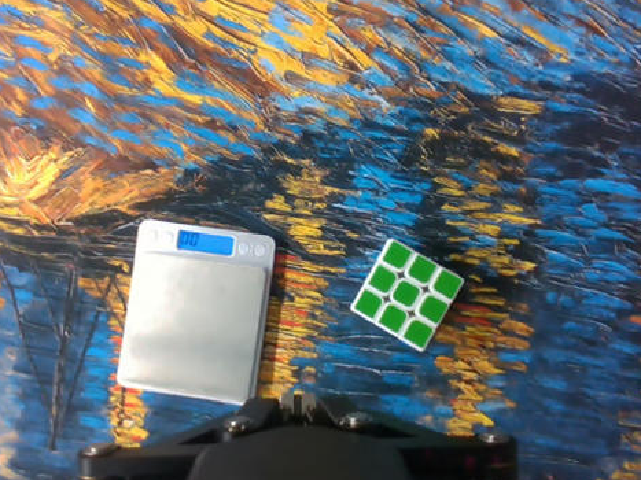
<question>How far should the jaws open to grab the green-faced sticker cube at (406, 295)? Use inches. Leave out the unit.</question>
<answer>2.2</answer>
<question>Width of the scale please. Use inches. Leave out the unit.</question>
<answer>4.1</answer>
